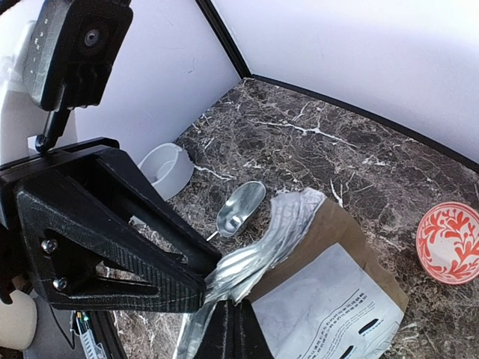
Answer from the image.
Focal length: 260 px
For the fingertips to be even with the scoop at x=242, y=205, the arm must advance 33.4 centimeters.
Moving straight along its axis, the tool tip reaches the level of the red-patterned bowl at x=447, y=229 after 15.8 centimeters.
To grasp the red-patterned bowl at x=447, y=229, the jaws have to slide right.
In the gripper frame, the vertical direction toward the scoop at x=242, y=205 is down.
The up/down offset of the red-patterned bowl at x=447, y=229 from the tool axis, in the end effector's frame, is 9.8 centimeters down.
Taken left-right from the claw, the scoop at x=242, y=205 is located 1.5 centimeters right.
